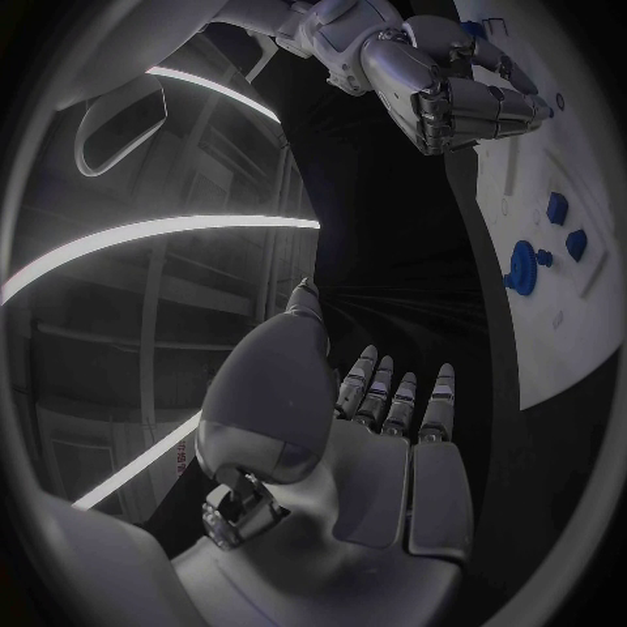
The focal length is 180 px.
From the camera, how far is the point at (323, 273) in meters? 1.89 m
